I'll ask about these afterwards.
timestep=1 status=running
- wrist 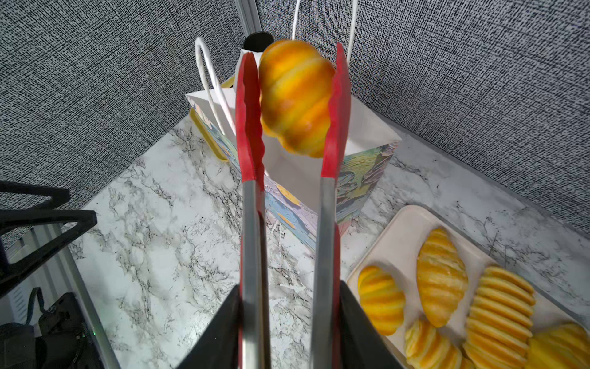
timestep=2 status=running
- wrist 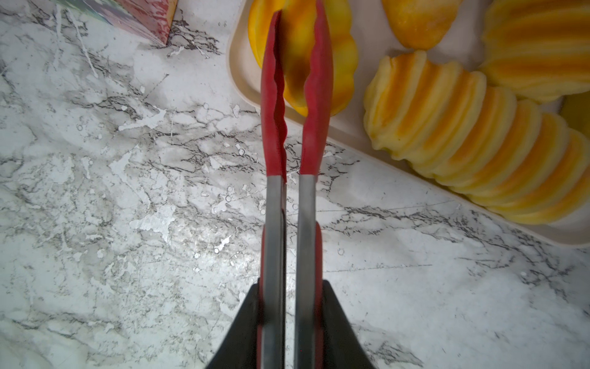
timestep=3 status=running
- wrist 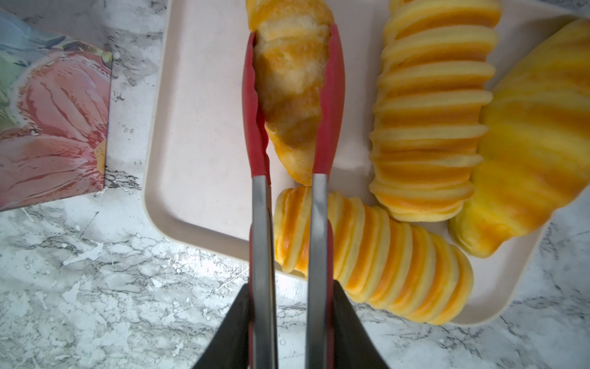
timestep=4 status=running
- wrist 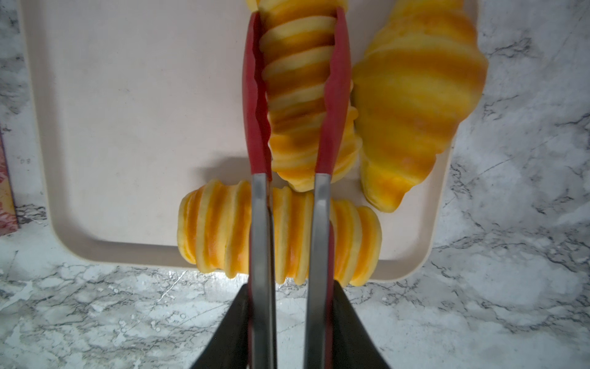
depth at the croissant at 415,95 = 115 mm.
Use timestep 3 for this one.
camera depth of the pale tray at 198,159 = 174 mm.
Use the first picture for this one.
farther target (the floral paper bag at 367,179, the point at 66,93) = The point at 66,93.
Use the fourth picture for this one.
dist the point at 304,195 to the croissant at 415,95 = 86 mm.
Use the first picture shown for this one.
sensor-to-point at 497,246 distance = 364 mm.
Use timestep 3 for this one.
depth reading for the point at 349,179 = 170 mm.
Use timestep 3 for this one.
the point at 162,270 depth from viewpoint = 195 mm.
